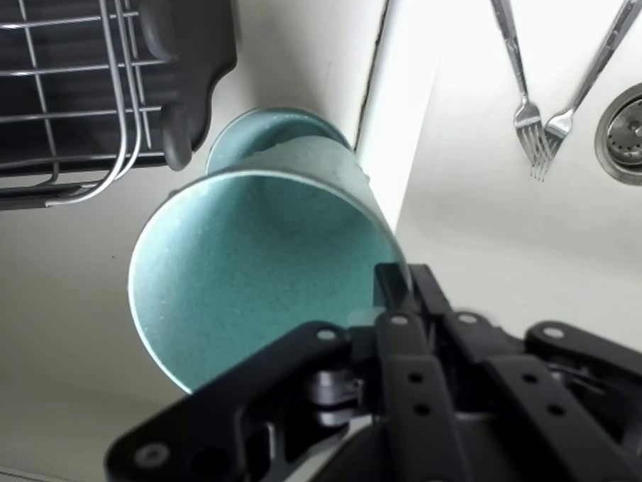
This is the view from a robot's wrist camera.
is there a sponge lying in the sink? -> no, there's no sponge visible in the sink.
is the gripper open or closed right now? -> it's closed on the rim of a light teal cup.
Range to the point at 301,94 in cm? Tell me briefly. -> 39.8 cm.
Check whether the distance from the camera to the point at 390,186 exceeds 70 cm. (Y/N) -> N
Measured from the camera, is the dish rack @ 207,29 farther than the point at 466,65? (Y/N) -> N
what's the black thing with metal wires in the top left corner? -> a dish rack
